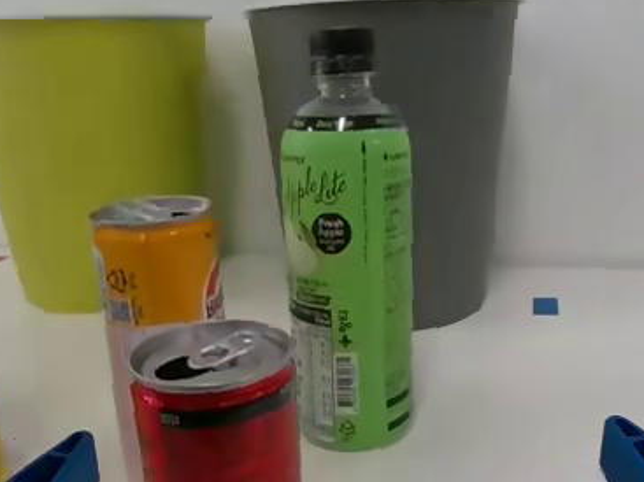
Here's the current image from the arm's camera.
The green-labelled bottle width?
=> 2.4 in
What size is the green-labelled bottle along its longest edge?
=> 7.3 in
I'd like the distance from the camera to the orange can.
=> 11.2 in
I'd like the distance from the camera to the gray bin near <443, 141>.
=> 18.1 in
